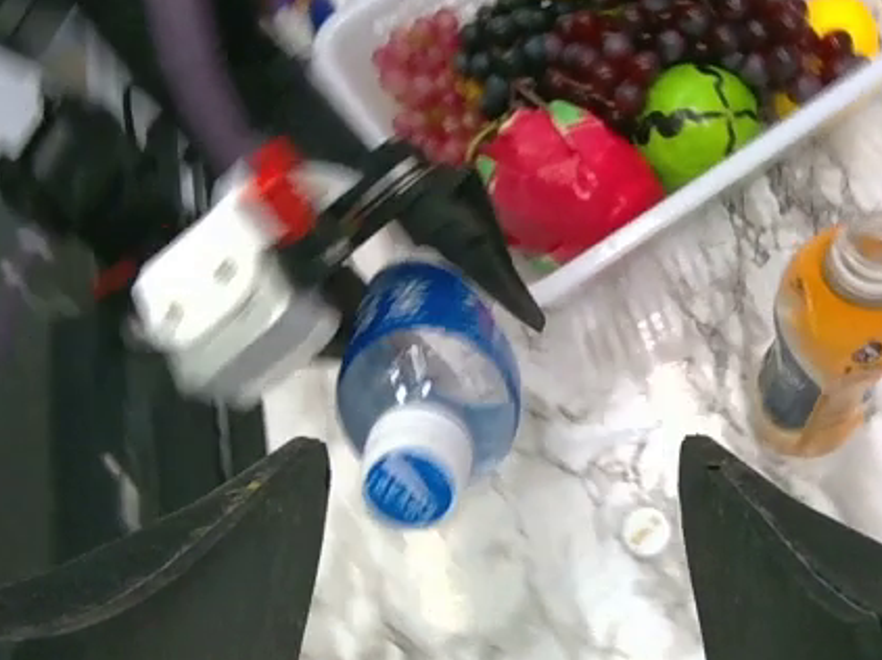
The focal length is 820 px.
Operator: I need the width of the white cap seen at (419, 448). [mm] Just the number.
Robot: 30
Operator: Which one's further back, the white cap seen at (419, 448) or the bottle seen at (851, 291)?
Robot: bottle
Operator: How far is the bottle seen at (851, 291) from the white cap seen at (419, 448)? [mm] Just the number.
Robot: 186
